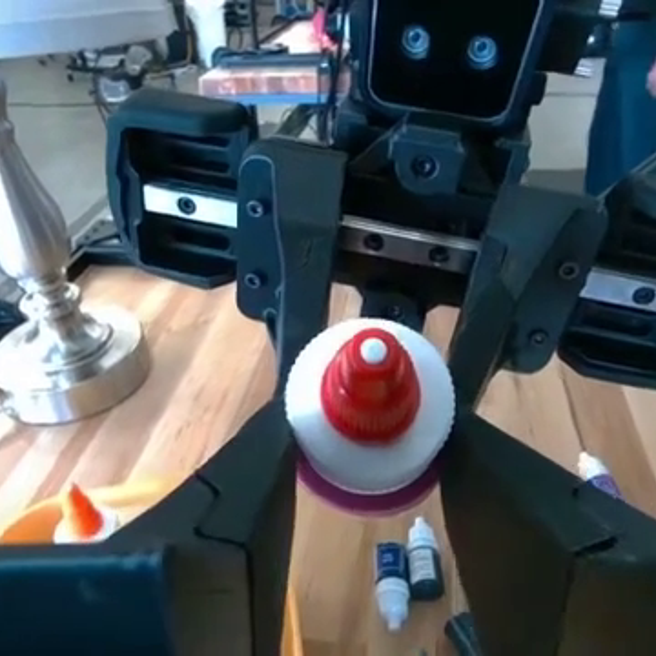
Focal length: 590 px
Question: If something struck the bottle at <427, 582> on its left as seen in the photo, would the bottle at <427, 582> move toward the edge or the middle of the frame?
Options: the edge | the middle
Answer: the edge

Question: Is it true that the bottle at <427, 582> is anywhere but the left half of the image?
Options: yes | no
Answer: yes

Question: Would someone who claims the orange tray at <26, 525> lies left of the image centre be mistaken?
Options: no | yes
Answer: no

